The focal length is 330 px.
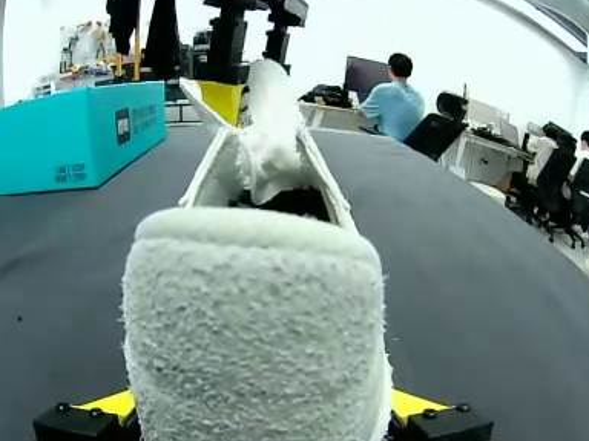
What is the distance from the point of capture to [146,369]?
47mm

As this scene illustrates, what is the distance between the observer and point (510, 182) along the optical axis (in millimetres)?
2985

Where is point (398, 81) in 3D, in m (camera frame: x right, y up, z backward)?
(0.776, 1.048, -2.178)

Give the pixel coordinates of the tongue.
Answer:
(272,129)

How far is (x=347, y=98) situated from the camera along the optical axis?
2.650 meters

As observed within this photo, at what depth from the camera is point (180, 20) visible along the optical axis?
2484 mm

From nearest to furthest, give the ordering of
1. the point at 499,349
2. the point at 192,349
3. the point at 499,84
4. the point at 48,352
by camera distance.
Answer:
the point at 192,349 → the point at 48,352 → the point at 499,349 → the point at 499,84

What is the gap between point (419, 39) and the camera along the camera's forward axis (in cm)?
282.9

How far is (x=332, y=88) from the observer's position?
2656 mm

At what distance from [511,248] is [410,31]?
10.893 feet

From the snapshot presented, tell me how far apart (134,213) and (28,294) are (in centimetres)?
15.3

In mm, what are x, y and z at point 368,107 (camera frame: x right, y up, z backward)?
(561, 851, -2285)

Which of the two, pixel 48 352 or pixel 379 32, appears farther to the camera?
pixel 379 32

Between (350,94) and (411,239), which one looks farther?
(350,94)

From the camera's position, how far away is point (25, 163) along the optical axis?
0.340 meters

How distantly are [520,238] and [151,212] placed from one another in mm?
476

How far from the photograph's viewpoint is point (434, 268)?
26.9 cm

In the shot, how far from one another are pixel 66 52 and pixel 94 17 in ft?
1.561
